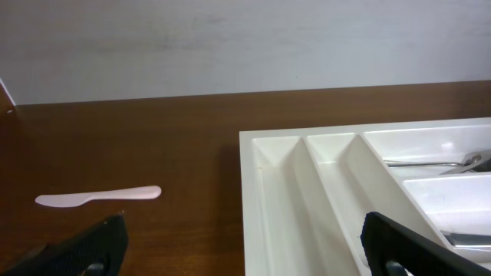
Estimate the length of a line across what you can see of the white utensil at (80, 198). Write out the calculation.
True size: about 17.0 cm
Endpoints: (37, 202), (160, 192)
Size in pixels = sqrt((160 - 37)^2 + (202 - 192)^2) = 123 px
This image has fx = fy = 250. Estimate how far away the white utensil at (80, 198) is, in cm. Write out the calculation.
Depth = focal length * true size / size in pixels = 250 * 17.0 / 123 = 34.6 cm
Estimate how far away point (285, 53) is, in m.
0.574
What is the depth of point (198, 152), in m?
0.419
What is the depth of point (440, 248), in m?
0.065
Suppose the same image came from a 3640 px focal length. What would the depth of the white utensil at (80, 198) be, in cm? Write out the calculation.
Depth = focal length * true size / size in pixels = 3640 * 17.0 / 123 = 503.1 cm
